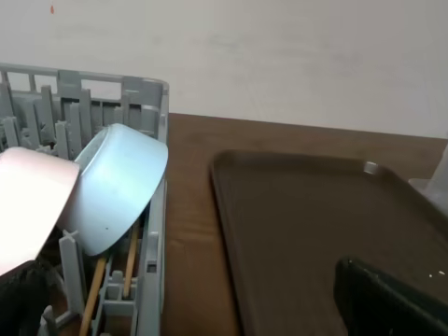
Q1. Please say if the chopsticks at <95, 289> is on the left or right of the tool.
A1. left

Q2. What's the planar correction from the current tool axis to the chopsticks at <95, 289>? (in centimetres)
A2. 7.1 cm to the left / 11.9 cm down

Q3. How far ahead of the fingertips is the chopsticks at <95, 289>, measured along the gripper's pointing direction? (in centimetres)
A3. 10.1 cm

